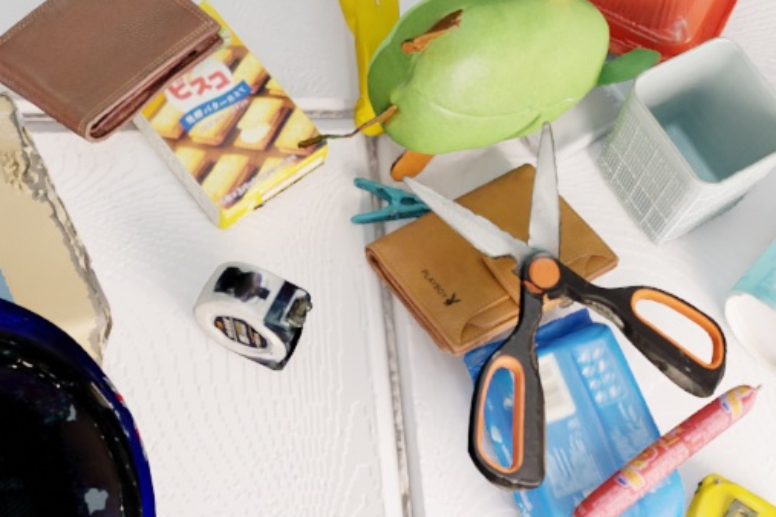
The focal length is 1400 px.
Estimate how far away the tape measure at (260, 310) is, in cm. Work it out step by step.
Edge pixels: (200, 291), (301, 336)
True size ≈ 6.6 cm
Size in the image = sqrt((301 - 200)^2 + (336 - 291)^2) = 111 px
Depth = focal length * true size / size in the image = 1400 * 6.6 / 111 = 83.2 cm
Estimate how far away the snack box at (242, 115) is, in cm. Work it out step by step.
Edge pixels: (200, 7), (327, 154)
True size ≈ 12.9 cm
Size in the image = sqrt((327 - 200)^2 + (154 - 7)^2) = 194 px
Depth = focal length * true size / size in the image = 1400 * 12.9 / 194 = 93.1 cm
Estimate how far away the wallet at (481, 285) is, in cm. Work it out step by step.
Edge pixels: (408, 313), (577, 213)
True size ≈ 12.6 cm
Size in the image = sqrt((577 - 408)^2 + (313 - 213)^2) = 196 px
Depth = focal length * true size / size in the image = 1400 * 12.6 / 196 = 90.0 cm
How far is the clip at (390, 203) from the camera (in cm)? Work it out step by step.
Edge pixels: (354, 179), (429, 211)
True size ≈ 5.4 cm
Size in the image = sqrt((429 - 354)^2 + (211 - 179)^2) = 82 px
Depth = focal length * true size / size in the image = 1400 * 5.4 / 82 = 92.2 cm
